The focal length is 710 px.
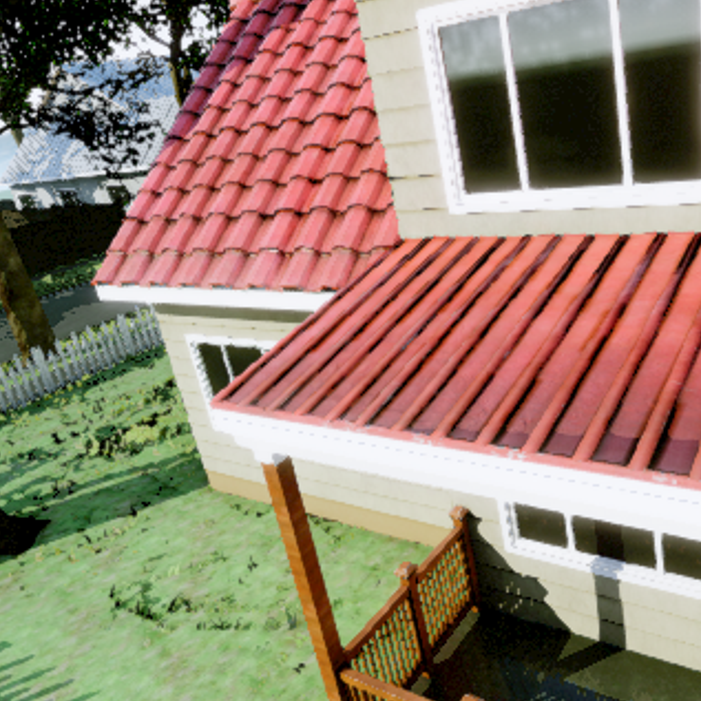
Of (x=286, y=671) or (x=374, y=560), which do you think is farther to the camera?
(x=374, y=560)

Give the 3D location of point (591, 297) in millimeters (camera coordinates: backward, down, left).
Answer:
(-3813, -305, -1377)

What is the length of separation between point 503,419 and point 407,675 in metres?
3.53

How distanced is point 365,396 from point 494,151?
2.09m

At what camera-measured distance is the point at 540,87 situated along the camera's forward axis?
4.35 metres

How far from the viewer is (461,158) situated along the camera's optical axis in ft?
16.2

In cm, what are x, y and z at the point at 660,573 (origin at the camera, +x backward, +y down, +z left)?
(-519, 171, -240)

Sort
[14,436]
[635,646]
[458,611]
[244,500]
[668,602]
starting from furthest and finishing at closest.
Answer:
1. [14,436]
2. [244,500]
3. [458,611]
4. [635,646]
5. [668,602]

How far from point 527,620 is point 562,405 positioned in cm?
389

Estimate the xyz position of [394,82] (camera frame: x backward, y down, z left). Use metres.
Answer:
(-5.01, -1.93, -0.35)

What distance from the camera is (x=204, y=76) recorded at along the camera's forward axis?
10.1 m

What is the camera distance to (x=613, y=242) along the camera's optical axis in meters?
4.26

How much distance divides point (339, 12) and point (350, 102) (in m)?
1.66

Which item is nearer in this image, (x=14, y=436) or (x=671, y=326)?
(x=671, y=326)

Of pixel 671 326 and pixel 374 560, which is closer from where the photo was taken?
pixel 671 326

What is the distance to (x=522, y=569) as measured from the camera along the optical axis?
6083 millimetres

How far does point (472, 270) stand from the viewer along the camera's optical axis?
4589 mm

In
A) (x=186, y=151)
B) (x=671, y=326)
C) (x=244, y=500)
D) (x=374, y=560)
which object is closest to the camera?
(x=671, y=326)

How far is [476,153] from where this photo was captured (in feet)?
15.9

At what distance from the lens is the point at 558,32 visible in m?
4.14

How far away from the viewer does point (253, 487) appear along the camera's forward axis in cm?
1008

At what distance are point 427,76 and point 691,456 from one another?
3299mm

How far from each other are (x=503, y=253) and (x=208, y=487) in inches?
283
